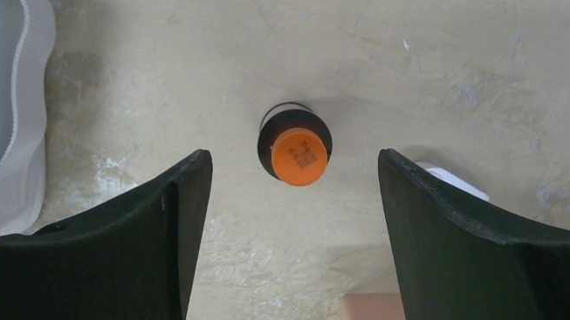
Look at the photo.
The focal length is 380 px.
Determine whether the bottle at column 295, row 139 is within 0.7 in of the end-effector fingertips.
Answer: no
